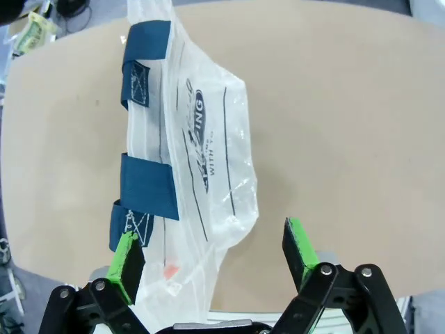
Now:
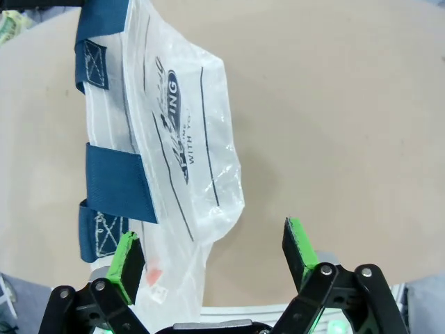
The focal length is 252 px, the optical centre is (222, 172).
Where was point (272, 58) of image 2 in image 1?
[290, 80]
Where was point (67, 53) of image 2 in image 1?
[98, 65]
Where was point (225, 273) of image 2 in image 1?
[237, 279]
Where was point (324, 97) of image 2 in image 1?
[337, 117]
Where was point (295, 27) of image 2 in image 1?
[312, 51]
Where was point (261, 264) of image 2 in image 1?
[272, 271]
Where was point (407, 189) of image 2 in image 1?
[412, 206]
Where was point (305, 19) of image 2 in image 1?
[321, 43]
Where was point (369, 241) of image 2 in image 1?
[375, 254]
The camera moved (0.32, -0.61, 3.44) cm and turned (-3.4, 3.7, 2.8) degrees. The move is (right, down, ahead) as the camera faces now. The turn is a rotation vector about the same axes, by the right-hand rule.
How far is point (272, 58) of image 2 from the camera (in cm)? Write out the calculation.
In image 1: (290, 80)
Lens distortion: too large to triangulate
Depth ~ 37.9 cm
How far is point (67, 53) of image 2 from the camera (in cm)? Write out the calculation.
In image 1: (98, 65)
Lens distortion: too large to triangulate
Depth ~ 41.6 cm
